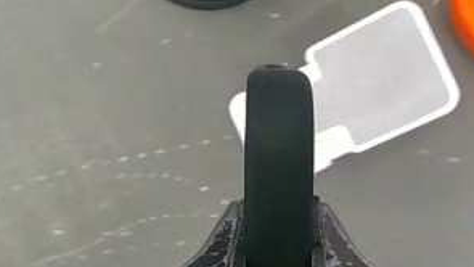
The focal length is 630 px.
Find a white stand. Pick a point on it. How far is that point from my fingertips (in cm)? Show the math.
Where the fingertips would meet: pixel (284, 218), depth ≈ 14.9 cm
White stand: pixel (373, 82), depth ≈ 34.8 cm
Ahead = object depth − fingertip depth = 34.8 − 14.9 = 19.9 cm
Right of the fingertips ≈ 4.4 cm
Down from the fingertips ≈ -4.7 cm
Distance = √(ahead² + right² + down²) = √(19.9² + 4.4² + (-4.7)²) = 20.9 cm
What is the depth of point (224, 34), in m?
0.432
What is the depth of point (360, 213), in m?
0.438
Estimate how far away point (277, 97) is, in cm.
11.9
